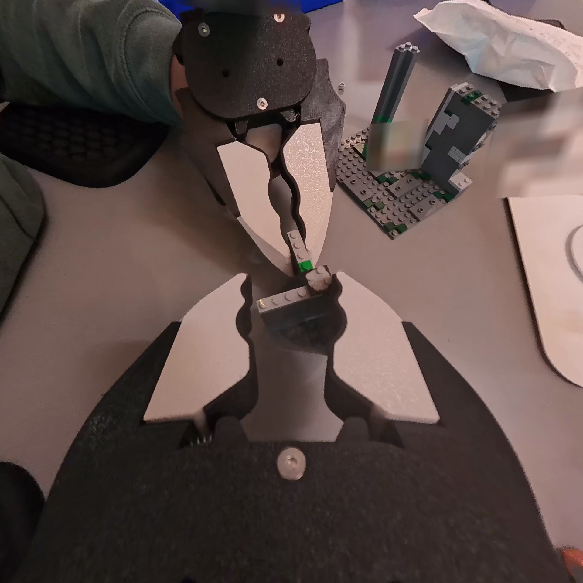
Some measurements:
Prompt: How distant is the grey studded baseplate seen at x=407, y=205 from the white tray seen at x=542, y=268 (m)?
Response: 0.132 metres.

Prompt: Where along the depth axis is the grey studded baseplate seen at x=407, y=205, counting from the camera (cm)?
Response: 24.4 centimetres.

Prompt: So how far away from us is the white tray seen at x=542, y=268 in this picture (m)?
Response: 0.222 metres.

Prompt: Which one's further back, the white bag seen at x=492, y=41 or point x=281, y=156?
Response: The white bag seen at x=492, y=41.

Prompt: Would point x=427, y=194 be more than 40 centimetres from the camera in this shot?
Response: No.

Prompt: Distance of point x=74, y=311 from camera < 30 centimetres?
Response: Yes.

